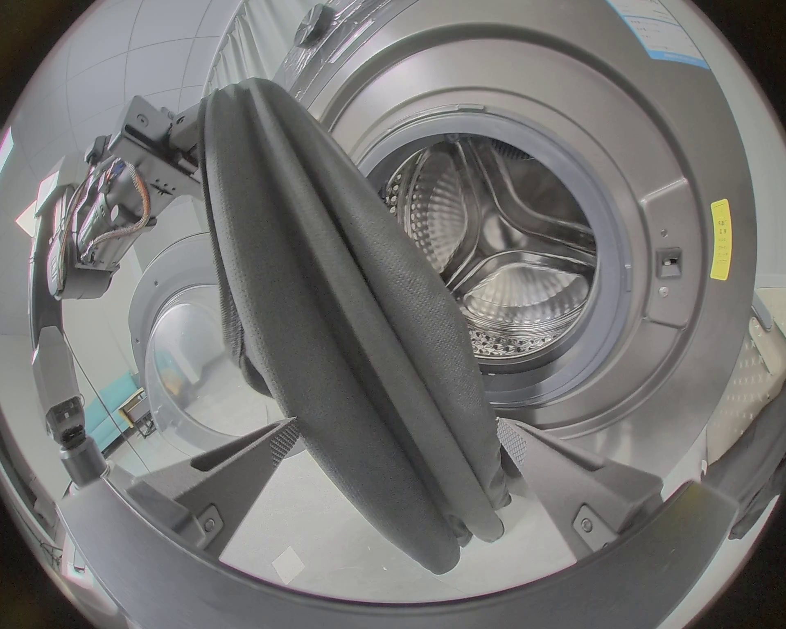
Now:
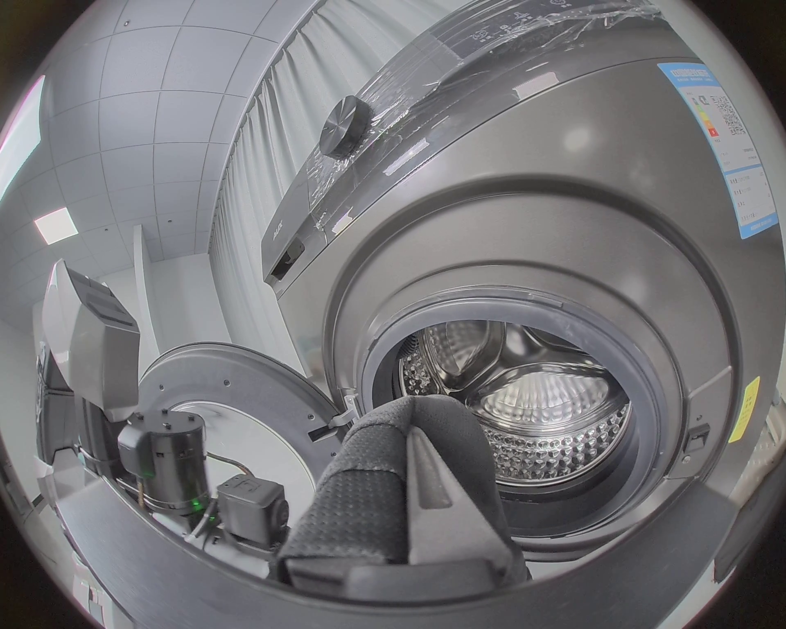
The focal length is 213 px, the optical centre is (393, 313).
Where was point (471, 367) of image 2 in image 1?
[453, 262]
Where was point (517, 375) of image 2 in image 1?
[496, 267]
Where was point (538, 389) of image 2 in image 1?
[517, 283]
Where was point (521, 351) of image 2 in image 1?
[501, 247]
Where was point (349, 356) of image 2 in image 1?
hidden
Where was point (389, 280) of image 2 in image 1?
[352, 131]
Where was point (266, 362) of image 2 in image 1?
hidden
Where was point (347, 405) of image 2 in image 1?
hidden
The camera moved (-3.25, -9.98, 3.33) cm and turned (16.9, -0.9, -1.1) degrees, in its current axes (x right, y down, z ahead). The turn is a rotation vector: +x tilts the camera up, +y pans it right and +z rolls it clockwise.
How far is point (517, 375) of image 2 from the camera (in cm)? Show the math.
In image 1: (496, 267)
Lens distortion: too large to triangulate
Depth ≈ 42.3 cm
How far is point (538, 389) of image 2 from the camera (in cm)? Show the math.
In image 1: (517, 283)
Lens distortion: too large to triangulate
Depth ≈ 39.3 cm
